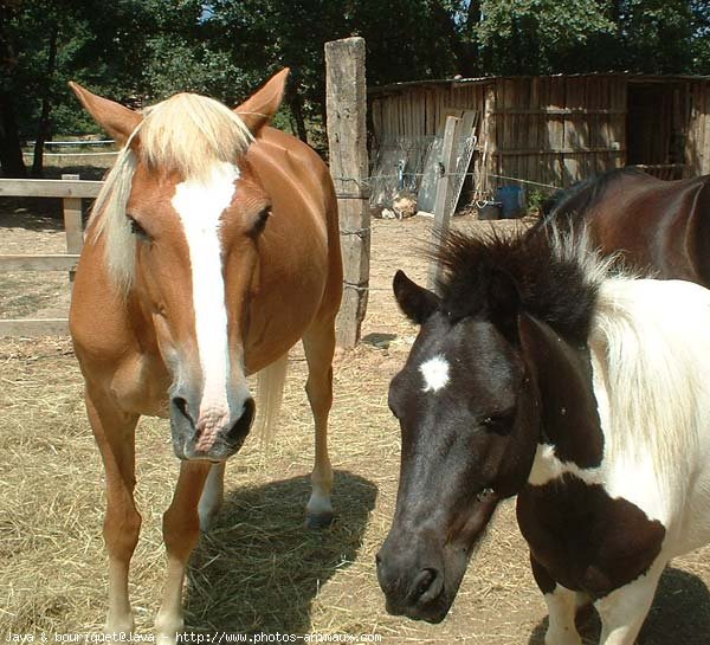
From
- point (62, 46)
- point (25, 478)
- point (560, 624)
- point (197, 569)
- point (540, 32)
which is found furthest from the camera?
point (62, 46)

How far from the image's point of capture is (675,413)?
2.08m

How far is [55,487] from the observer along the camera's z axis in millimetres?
3879

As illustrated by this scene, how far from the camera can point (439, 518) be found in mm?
1669

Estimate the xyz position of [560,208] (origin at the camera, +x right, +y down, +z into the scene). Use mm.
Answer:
(1367, -756, 5090)

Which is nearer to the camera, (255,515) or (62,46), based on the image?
(255,515)

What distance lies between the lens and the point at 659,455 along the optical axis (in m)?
2.06

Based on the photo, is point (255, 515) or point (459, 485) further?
point (255, 515)

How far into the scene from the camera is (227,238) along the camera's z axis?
206cm

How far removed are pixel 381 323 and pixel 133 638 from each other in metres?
4.45

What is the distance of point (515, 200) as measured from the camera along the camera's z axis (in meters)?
14.5

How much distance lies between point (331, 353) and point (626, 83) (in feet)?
47.3

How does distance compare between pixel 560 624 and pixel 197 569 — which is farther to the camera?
pixel 197 569

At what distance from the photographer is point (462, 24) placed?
19.0 metres

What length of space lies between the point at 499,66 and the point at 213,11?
23.9 feet

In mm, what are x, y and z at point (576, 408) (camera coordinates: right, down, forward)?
(570, 222, 1966)

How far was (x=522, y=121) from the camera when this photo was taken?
605 inches

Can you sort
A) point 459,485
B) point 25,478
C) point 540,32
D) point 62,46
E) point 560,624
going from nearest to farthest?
point 459,485, point 560,624, point 25,478, point 540,32, point 62,46

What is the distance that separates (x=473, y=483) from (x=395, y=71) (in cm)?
1897

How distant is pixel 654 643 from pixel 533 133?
45.6 feet

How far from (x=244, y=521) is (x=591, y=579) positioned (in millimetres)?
2090

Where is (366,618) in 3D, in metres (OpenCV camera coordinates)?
(0.04, 1.15, 2.98)

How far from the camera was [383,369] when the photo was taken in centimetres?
580
